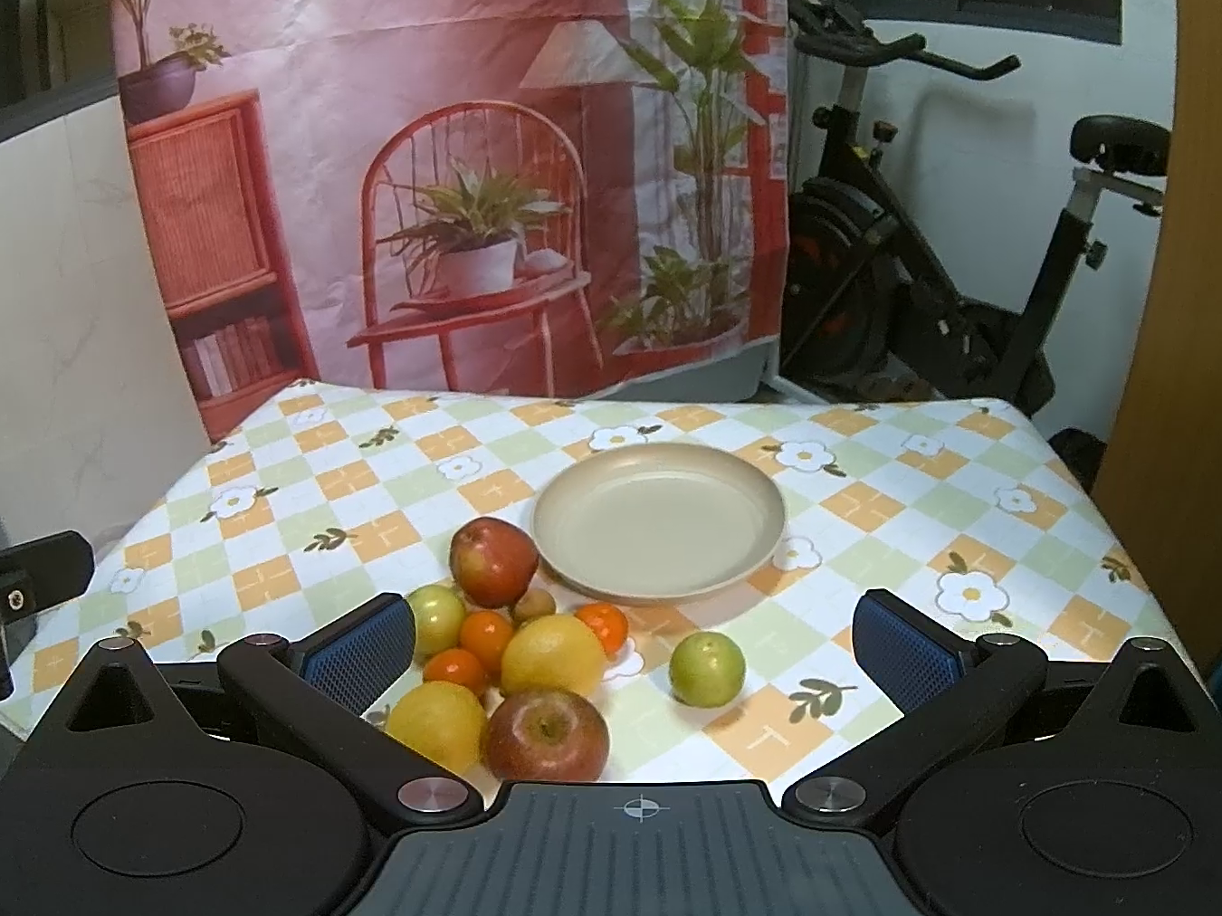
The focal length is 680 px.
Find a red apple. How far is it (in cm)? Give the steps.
Position in the image: (493, 562)
Endpoints: (460, 528), (524, 592)
Apparent size = √((524 - 460)² + (592 - 528)²) = 91 px
Physical size ≈ 6.2 cm
Distance = focal length · physical size / apparent size = 680 · 6.2 / 91 = 46.3 cm
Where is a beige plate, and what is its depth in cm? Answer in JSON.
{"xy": [665, 576], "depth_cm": 48.6}
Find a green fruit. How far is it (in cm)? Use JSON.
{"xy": [436, 616], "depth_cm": 41.6}
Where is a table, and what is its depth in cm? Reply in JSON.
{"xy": [982, 530], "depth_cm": 49.7}
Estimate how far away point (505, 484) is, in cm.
60.4
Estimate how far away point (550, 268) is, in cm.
119.1
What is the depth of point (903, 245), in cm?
131.5
